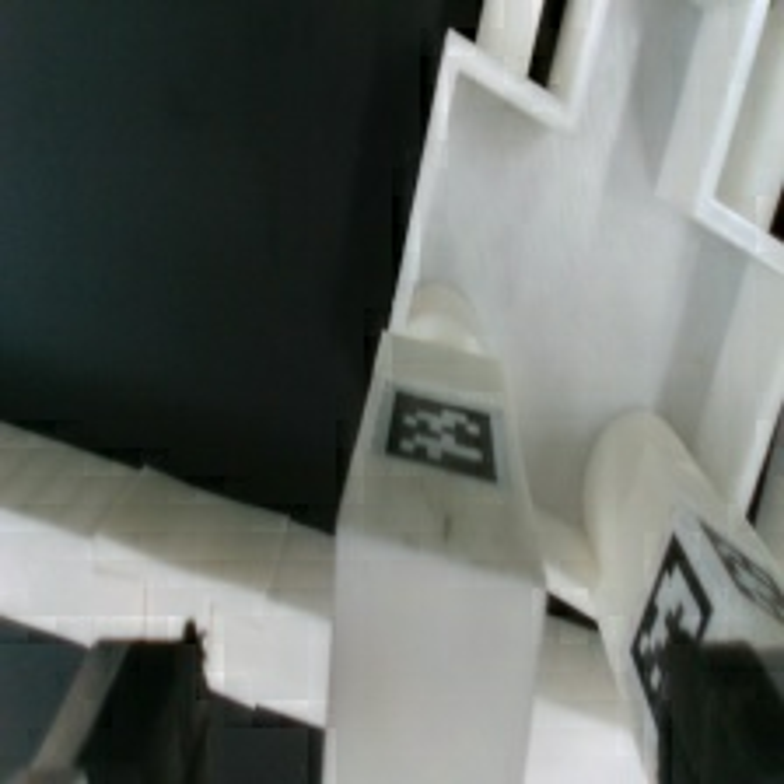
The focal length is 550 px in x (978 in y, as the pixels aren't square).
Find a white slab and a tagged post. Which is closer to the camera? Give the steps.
White slab: pixel (579, 246), depth: about 16.8 cm
Tagged post: pixel (439, 526), depth: about 7.9 cm
Comparison: 7.9 < 16.8
Closer to the camera: tagged post
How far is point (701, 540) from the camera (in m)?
0.12
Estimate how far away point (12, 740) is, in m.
0.20
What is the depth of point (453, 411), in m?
0.11
